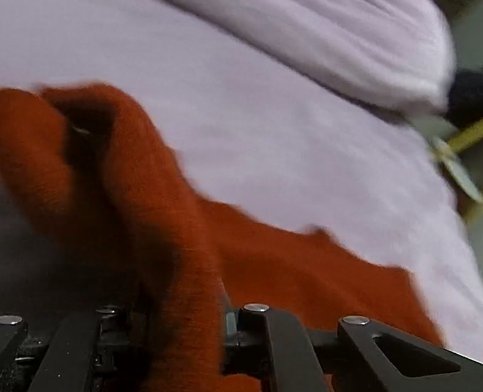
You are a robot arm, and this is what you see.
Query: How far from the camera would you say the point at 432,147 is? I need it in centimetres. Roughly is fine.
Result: 217 centimetres.
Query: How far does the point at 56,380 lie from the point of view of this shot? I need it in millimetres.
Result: 70 millimetres.
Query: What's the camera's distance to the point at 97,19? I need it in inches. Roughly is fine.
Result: 17 inches.
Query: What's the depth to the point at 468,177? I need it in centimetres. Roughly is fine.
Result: 213 centimetres.
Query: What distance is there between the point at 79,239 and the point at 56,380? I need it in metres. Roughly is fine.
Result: 0.08 metres.
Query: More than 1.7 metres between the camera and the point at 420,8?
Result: No.
